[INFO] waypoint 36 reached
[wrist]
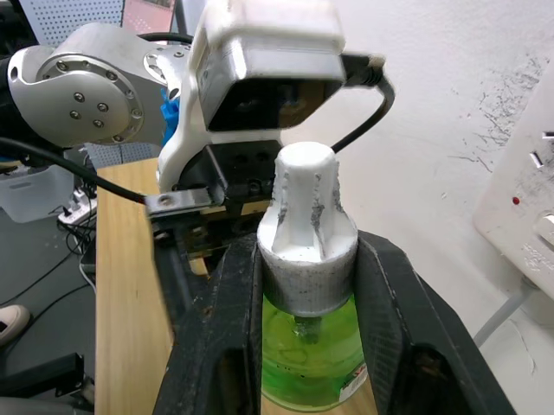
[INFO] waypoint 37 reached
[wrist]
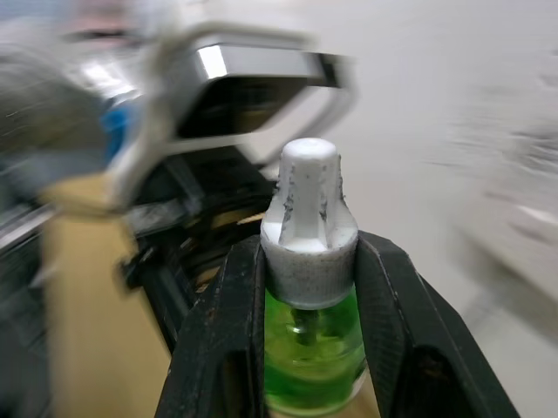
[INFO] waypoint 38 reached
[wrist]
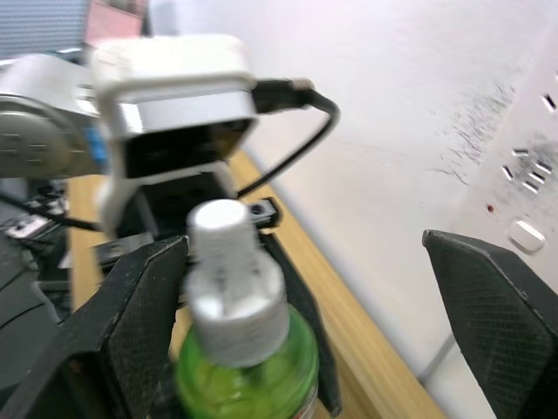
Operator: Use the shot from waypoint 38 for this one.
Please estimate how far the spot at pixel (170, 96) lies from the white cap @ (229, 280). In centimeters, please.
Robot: Around 5.6 centimetres, point to point.
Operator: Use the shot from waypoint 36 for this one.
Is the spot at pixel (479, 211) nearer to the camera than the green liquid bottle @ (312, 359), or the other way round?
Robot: The green liquid bottle @ (312, 359) is in front.
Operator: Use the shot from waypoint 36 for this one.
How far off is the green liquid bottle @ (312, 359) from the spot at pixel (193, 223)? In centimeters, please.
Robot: approx 6.8 centimetres
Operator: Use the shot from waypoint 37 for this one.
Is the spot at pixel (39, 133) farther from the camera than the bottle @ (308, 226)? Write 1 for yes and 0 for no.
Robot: 1
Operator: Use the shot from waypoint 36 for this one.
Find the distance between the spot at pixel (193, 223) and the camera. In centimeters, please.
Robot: That's 13.5 centimetres.
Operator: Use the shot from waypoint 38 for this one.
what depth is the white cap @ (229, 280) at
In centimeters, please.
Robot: It's roughly 8.9 centimetres from the lens.
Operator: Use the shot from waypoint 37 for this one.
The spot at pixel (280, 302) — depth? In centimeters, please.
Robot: 9.3 centimetres or so.
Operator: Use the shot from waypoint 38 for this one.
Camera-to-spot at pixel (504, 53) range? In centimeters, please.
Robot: Roughly 20.2 centimetres.
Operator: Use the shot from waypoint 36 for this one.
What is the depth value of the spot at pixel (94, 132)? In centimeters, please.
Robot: That's 21.4 centimetres.
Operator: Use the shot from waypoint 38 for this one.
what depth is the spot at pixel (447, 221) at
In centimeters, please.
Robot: Depth: 27.0 centimetres.
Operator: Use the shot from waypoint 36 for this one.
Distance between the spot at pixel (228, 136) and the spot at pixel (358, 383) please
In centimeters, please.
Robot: roughly 10.3 centimetres
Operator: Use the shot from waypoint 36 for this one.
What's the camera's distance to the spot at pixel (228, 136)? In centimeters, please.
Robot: 13.6 centimetres from the camera.
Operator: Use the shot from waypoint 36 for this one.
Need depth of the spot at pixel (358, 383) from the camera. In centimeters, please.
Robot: The depth is 11.6 centimetres.
